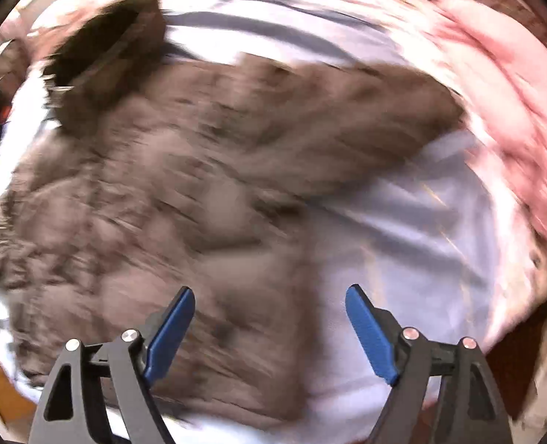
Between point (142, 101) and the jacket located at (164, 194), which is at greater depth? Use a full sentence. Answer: Looking at point (142, 101) and the jacket located at (164, 194), the one further back is point (142, 101).
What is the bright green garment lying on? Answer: The garment is actually dark brownish-grey, and it is lying on a pale bluish fabric.
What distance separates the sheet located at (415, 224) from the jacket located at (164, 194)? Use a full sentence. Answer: The straight-line distance between the sheet located at (415, 224) and the jacket located at (164, 194) is 29.0 cm.
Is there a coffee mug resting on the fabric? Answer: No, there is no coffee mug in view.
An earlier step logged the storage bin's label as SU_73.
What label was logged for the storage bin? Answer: The storage bin's label was logged as SU_73.
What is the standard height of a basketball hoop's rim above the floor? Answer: A standard basketball rim is 10 feet, or about 3.05 metres, above the floor.
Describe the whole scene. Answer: A dark brownish-grey garment with a sleeve stretched out to the right lies on a pale bluish fabric. Pink fabric is bunched along the right side, and two black gripper fingers with blue pads reach in from the bottom. Much of the image is blurred.
